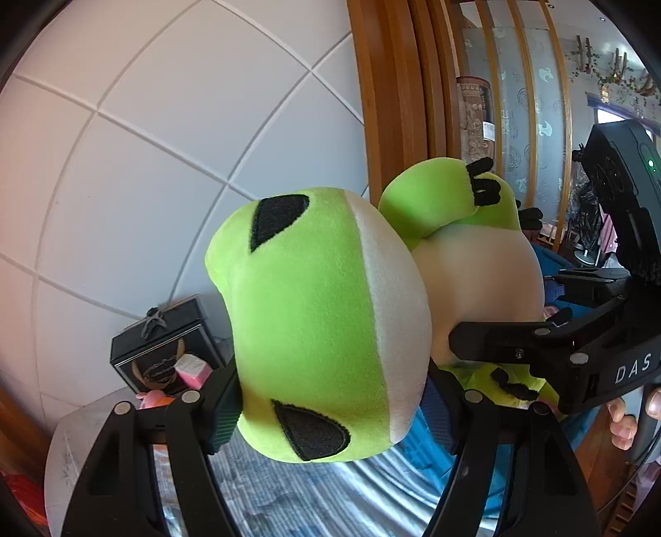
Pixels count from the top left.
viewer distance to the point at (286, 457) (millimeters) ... 86
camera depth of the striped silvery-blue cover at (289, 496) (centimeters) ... 33
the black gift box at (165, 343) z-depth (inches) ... 19
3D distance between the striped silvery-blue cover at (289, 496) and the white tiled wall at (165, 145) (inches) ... 30
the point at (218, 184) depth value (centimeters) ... 55
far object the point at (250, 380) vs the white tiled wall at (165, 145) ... white tiled wall at (165, 145)
